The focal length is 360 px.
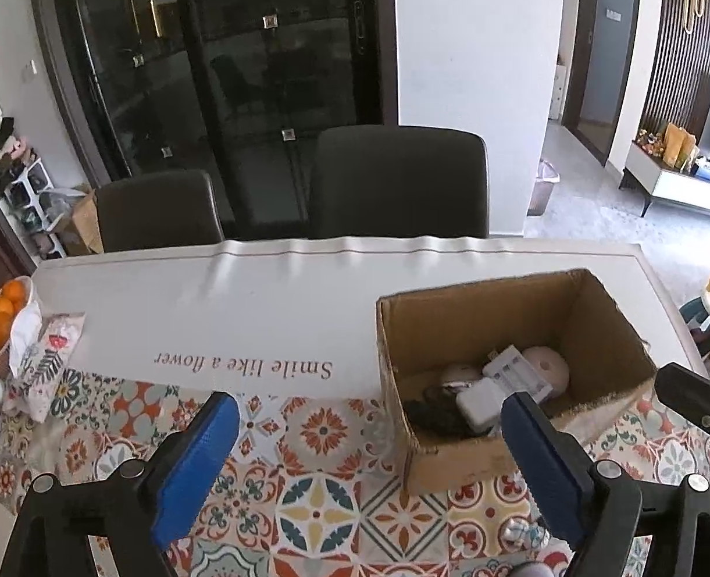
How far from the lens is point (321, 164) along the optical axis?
72.7cm

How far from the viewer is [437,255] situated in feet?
1.880

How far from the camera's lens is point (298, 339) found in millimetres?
480

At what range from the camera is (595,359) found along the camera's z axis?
31.9 cm

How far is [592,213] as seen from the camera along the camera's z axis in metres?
1.824

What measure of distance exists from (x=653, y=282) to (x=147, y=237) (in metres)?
1.035

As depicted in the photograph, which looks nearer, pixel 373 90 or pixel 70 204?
pixel 373 90

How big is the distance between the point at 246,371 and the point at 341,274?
21.0cm

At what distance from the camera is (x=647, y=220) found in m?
1.764

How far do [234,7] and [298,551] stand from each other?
61.80 inches

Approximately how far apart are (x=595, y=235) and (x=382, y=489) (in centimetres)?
195.8

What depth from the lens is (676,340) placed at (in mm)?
400

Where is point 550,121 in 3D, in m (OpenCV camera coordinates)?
(1.936, -1.695, 2.908)

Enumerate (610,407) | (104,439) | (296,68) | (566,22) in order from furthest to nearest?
(566,22)
(296,68)
(104,439)
(610,407)

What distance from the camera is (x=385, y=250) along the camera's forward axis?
0.587 meters

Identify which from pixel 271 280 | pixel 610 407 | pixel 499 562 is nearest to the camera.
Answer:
pixel 610 407

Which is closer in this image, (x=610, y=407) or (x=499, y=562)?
(x=610, y=407)

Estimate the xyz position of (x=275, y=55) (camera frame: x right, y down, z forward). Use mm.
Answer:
(-316, -907, 1157)

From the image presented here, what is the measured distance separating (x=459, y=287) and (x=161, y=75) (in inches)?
63.72

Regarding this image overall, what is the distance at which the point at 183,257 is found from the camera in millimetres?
627

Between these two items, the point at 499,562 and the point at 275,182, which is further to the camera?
the point at 275,182

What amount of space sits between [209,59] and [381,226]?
43.64 inches

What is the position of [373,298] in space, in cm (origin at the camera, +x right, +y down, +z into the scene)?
(2.7, 1.4, 52.0)
